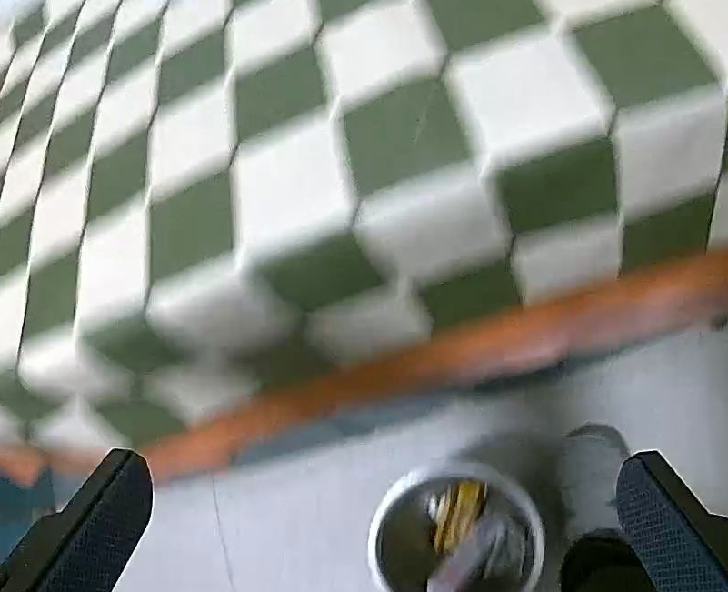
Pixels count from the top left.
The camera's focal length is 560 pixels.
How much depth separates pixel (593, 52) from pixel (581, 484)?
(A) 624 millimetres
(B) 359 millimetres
(A) 624 millimetres
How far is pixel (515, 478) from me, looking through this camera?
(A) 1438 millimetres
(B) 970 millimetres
(B) 970 millimetres
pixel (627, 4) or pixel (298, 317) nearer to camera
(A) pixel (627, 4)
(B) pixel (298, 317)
(A) pixel (627, 4)
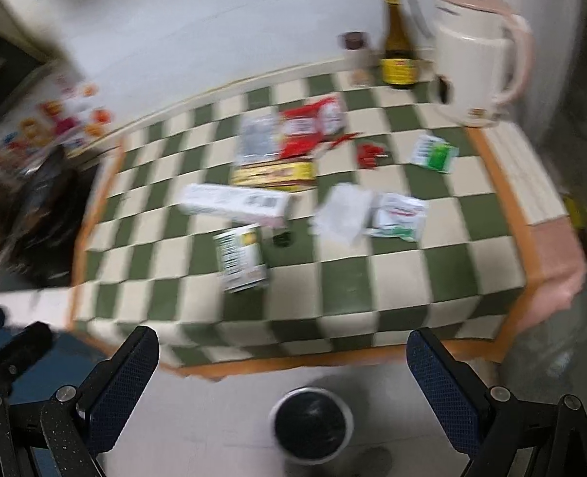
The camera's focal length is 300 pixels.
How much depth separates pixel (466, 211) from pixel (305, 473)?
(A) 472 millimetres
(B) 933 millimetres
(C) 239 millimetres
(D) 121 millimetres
(A) 472 millimetres
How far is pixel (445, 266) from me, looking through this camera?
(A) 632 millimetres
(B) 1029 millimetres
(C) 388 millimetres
(C) 388 millimetres
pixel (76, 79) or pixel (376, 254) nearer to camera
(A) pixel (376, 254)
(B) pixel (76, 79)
(A) pixel (376, 254)
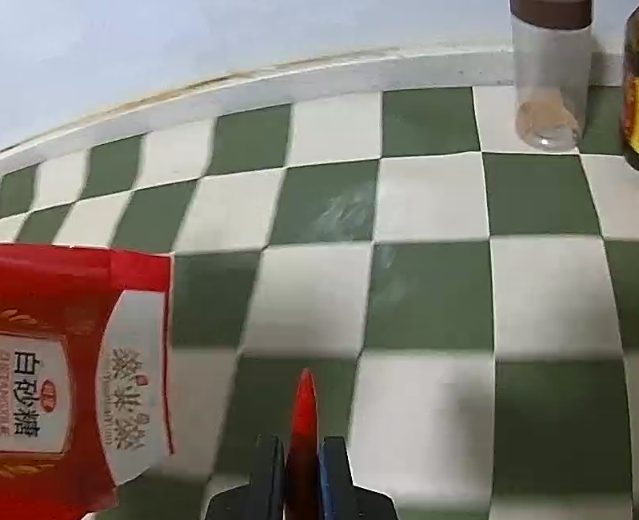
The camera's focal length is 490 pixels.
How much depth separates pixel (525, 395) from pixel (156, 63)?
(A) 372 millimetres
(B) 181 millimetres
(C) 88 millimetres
(B) 181 millimetres
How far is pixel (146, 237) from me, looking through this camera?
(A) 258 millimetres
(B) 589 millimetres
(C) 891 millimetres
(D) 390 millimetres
(D) 390 millimetres
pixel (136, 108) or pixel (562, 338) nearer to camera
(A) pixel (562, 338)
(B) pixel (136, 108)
(A) pixel (562, 338)
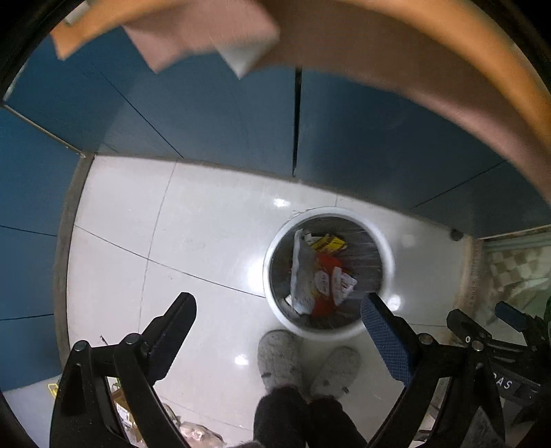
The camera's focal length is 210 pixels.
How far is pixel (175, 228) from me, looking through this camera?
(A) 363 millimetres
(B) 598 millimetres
(B) 598 millimetres
